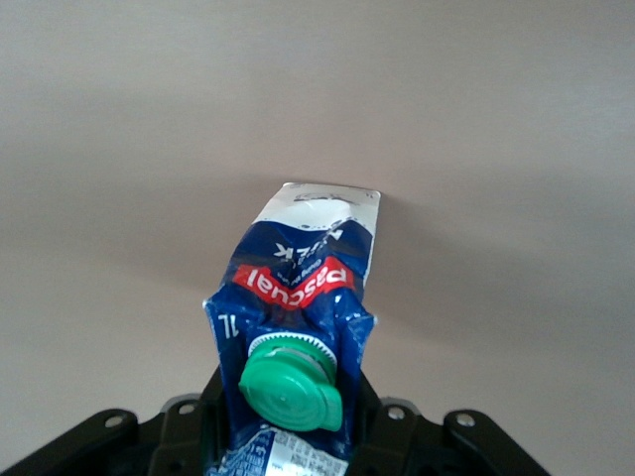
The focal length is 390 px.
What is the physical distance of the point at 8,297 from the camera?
0.39 meters

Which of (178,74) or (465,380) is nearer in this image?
(178,74)

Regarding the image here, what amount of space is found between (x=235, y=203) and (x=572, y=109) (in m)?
0.26

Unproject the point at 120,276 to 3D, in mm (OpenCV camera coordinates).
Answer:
(-188, 35, 360)

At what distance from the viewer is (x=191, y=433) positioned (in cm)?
10.1

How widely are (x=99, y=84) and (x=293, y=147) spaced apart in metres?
0.16

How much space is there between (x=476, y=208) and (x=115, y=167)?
0.971 feet

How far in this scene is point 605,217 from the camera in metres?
0.28

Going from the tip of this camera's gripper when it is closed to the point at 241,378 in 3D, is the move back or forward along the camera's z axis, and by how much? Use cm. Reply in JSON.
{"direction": "back", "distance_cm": 3.1}

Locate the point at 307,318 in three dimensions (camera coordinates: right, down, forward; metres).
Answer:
(-0.004, 0.027, 0.133)

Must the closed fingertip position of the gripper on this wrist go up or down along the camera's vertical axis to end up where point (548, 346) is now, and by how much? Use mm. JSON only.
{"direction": "down", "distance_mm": 30}

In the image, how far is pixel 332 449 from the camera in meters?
0.13

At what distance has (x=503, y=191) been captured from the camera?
0.28 metres

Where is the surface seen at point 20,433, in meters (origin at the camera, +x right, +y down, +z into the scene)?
(-0.362, 0.235, 0.461)

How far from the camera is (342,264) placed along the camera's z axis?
5.71 inches

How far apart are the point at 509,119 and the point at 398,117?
0.251ft

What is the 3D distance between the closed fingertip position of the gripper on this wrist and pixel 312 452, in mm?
36

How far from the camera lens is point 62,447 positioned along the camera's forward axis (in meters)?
0.10

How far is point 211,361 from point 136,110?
23.9 cm

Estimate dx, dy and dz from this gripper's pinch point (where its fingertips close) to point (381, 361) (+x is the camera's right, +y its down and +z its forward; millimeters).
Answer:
(67, 51, 185)

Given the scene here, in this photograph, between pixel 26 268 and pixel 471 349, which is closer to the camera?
pixel 471 349

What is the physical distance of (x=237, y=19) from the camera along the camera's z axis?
10.64 inches

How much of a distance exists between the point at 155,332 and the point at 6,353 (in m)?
0.19

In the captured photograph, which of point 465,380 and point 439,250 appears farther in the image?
point 465,380

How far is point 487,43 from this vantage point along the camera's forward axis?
0.829 feet

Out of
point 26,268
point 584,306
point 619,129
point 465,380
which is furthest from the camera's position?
point 26,268

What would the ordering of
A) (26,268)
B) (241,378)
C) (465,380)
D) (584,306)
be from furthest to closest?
(26,268) → (465,380) → (584,306) → (241,378)
